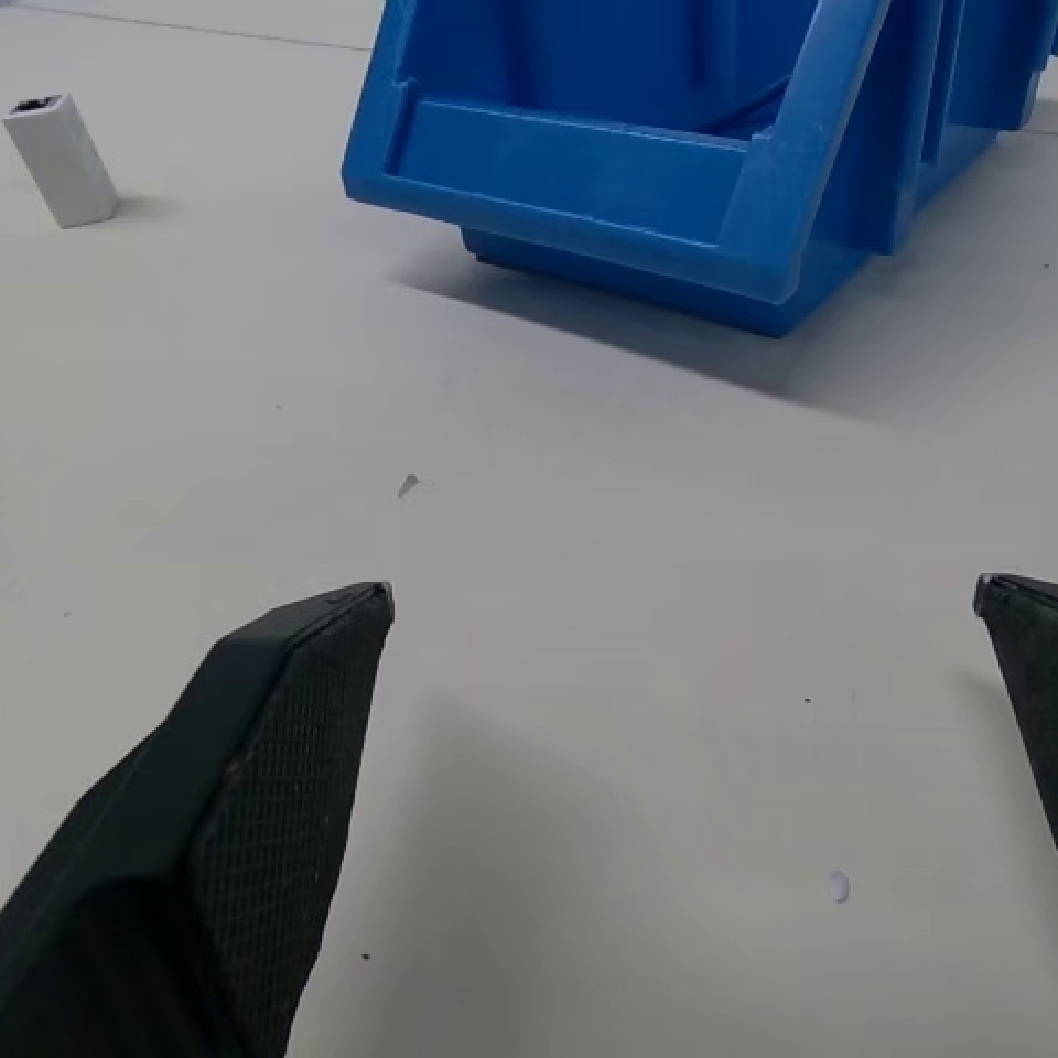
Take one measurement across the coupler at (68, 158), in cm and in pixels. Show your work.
Real size: about 2.0 cm
Opposite edges: (31, 177), (92, 147)
Size in pixels = sqrt((92 - 31)^2 + (177 - 147)^2) = 68 px
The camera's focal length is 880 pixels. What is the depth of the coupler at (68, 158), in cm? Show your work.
Depth = focal length * real size / size in pixels = 880 * 2.0 / 68 = 25.9 cm
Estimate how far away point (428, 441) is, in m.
0.17
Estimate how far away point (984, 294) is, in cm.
19.2
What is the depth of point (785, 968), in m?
0.10
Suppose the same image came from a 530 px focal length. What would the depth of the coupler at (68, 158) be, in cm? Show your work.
Depth = focal length * real size / size in pixels = 530 * 2.0 / 68 = 15.6 cm
